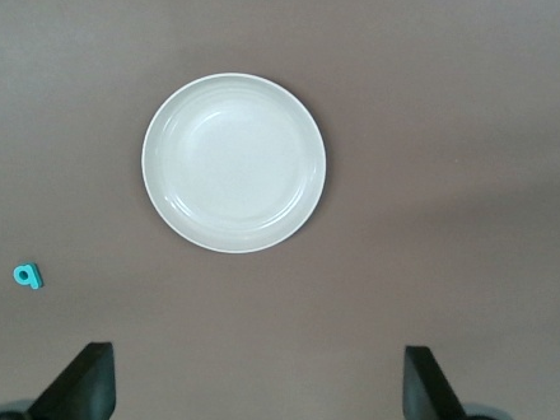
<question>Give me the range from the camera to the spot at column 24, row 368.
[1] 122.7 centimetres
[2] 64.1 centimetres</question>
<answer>2</answer>
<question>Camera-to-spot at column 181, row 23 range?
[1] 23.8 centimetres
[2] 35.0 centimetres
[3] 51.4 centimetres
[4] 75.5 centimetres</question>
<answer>3</answer>
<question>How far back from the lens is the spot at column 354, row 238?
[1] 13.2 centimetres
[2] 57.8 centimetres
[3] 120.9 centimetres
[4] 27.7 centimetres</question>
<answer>2</answer>
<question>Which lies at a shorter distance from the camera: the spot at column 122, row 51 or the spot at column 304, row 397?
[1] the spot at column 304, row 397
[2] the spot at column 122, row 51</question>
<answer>2</answer>
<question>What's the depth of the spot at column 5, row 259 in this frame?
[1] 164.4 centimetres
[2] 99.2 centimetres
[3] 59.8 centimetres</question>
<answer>3</answer>
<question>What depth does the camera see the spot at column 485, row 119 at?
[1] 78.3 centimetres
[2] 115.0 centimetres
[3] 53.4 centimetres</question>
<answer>3</answer>
